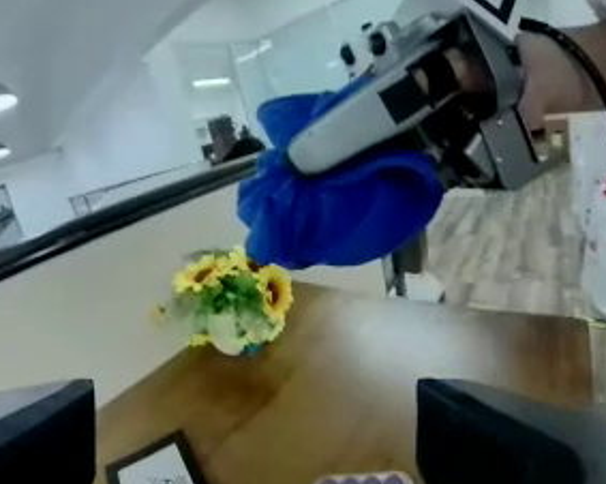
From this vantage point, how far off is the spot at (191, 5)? 6.6 feet
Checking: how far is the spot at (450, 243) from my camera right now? 7.9 feet
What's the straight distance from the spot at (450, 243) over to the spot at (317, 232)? 8.2 feet
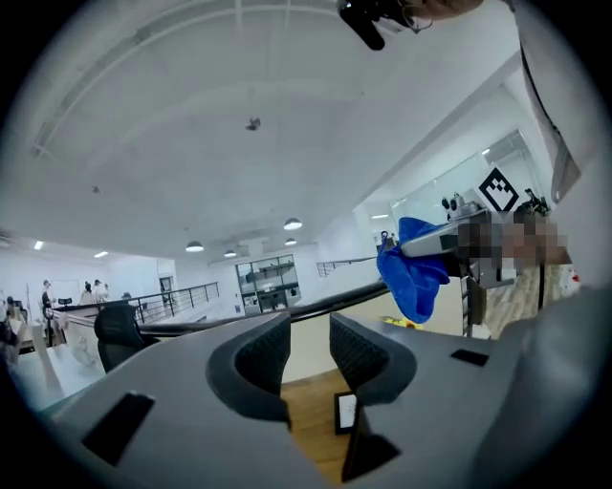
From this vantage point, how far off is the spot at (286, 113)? 6.3 feet
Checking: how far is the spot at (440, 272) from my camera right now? 0.5 feet
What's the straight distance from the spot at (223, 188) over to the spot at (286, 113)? 7.7 feet
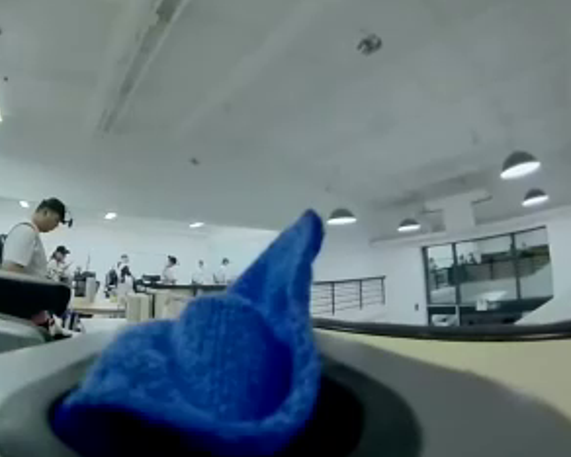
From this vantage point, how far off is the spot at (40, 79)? 7.8 feet
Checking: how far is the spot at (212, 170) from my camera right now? 15.4 feet
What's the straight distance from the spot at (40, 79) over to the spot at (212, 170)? 9.6 feet
